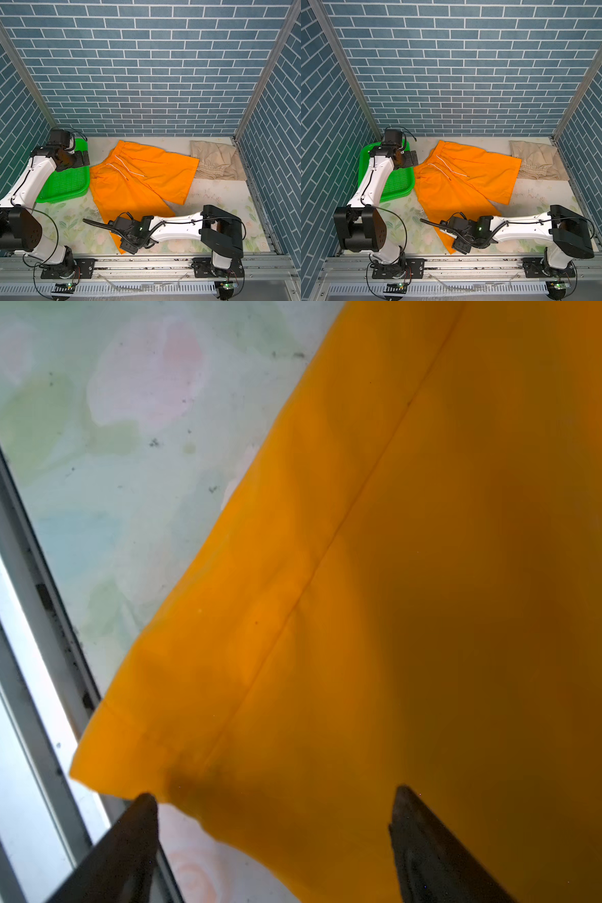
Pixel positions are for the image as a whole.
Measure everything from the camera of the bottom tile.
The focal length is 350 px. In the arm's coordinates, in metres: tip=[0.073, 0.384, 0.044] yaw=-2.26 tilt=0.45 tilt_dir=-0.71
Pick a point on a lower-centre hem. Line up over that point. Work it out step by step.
Lower-centre hem: pixel (248, 662)
Going straight down, the gripper lands at: (263, 762)
Error right in the image ≈ -0.006 m
Error up in the image ≈ 0.033 m
Image right, in the arm's axes = (cos(yaw), sin(yaw)) = (cos(-2.26), sin(-2.26)) = (-0.636, -0.772)
Image up, in the arm's axes = (-sin(yaw), cos(yaw)) = (0.772, -0.636)
Move = error right × image right + error up × image up = -0.006 × (-0.636, -0.772) + 0.033 × (0.772, -0.636) = (0.029, -0.016) m
Goal = tip + move = (0.073, 0.384) + (0.029, -0.016) = (0.102, 0.368) m
Distance to move = √(0.029² + (-0.016)²) = 0.033 m
Lined up to begin with (within 0.02 m)? 0.033 ≥ 0.02, so no
